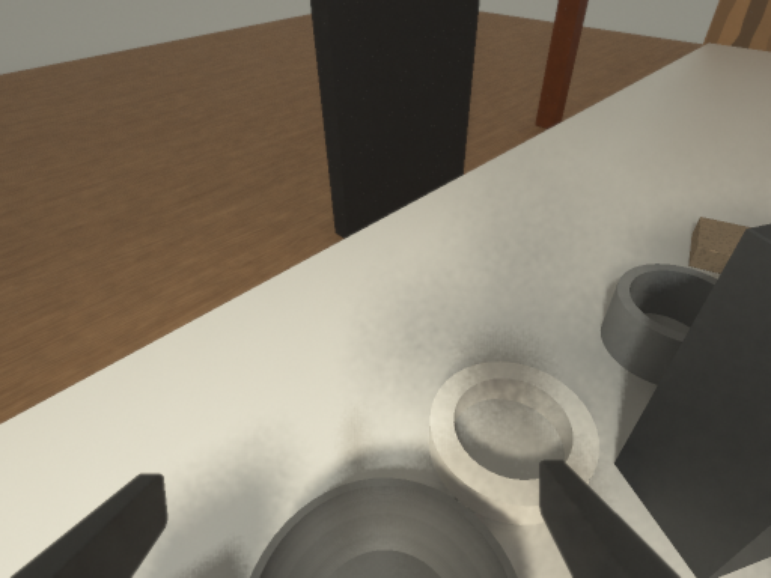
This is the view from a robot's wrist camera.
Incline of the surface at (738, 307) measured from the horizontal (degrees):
90 deg
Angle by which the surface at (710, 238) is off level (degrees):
0 deg
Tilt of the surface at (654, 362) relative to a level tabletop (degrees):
90 deg
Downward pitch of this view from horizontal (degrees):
40 deg
